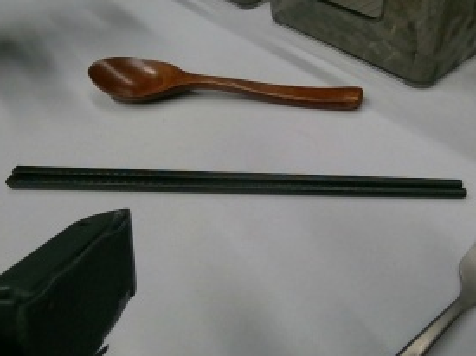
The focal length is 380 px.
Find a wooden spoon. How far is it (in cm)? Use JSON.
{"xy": [139, 80], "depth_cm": 24.1}
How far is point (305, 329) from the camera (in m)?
0.138
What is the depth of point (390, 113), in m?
0.210
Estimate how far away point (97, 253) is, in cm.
6.7
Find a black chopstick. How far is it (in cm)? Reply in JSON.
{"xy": [32, 177], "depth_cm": 21.3}
